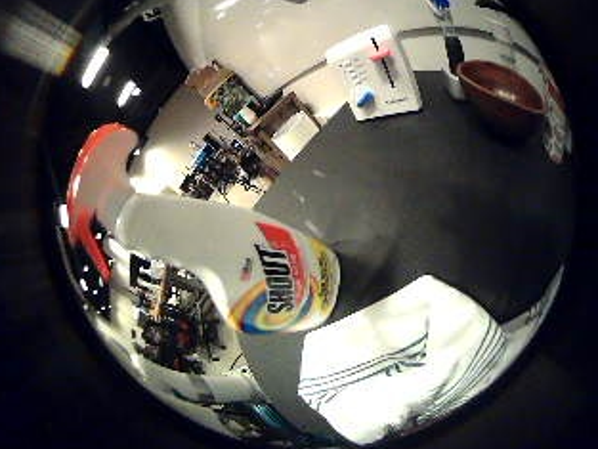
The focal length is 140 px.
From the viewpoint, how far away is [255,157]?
2.731 metres

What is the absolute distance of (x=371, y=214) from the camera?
186 mm

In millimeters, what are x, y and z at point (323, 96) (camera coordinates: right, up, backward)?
(144, 813, -672)

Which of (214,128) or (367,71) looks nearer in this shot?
(367,71)

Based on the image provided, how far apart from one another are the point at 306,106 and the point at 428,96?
3.381 feet

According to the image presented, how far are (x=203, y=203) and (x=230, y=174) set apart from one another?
432.7 cm

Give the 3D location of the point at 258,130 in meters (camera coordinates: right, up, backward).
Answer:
(-0.300, 0.631, -0.843)

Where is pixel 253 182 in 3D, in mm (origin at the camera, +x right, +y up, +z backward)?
(-906, 780, -2648)

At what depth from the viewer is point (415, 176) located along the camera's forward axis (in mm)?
155

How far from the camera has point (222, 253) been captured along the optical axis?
7.6cm

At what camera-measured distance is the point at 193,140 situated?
384.5 centimetres

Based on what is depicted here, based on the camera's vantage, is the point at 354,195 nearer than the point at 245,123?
Yes

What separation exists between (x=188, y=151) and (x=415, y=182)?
239.79 inches

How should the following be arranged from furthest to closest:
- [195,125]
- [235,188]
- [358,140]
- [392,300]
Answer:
[195,125]
[235,188]
[358,140]
[392,300]

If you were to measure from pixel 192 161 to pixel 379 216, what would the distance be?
5986 millimetres

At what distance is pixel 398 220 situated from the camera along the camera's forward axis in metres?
0.159

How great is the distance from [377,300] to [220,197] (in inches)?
169.38

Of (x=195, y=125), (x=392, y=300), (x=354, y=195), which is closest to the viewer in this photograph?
(x=392, y=300)

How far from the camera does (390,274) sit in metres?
0.145

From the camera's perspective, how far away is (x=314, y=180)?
0.967 feet

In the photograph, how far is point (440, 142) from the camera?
133 mm

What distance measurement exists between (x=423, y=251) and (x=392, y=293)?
0.058 metres
